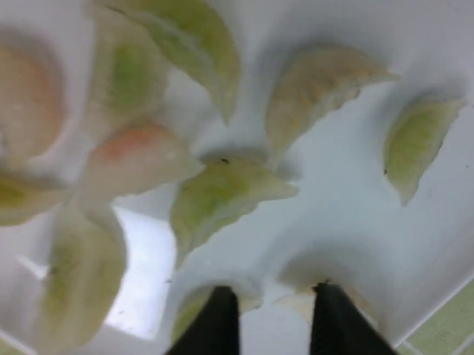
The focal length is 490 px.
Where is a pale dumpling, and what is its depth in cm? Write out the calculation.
Position in the image: (330, 71)
Edge pixels: (291, 60), (328, 112)
Apparent size = √((328 - 291)² + (112 - 60)²) = 64 px
Physical size ≈ 2.5 cm
Depth = focal length · physical size / apparent size = 490 · 2.5 / 64 = 19.1 cm
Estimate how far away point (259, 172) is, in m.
0.191
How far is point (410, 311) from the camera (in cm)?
23.1
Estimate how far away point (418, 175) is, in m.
0.197
